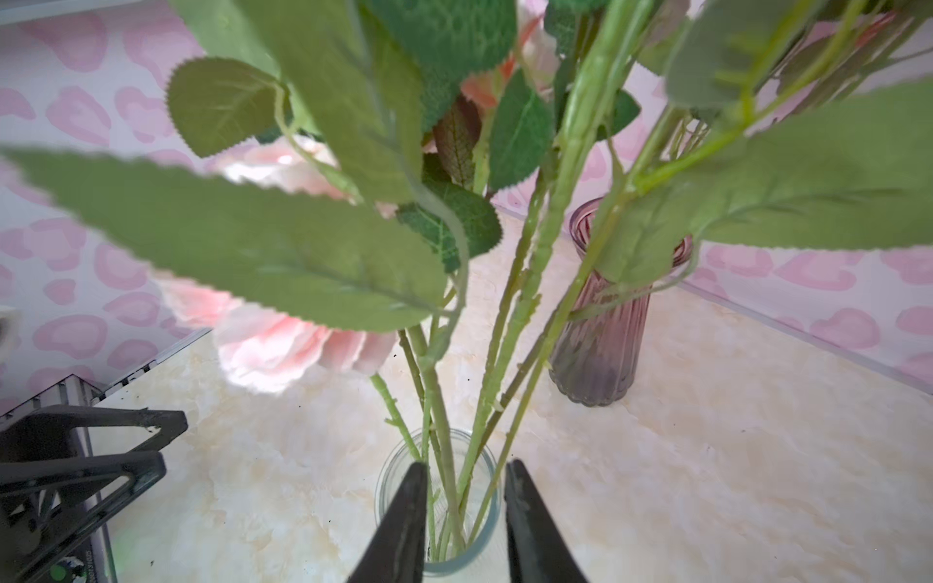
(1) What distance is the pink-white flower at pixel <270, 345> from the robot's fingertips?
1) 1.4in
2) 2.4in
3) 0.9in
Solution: 2
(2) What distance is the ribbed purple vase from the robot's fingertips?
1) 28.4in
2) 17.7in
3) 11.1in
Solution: 3
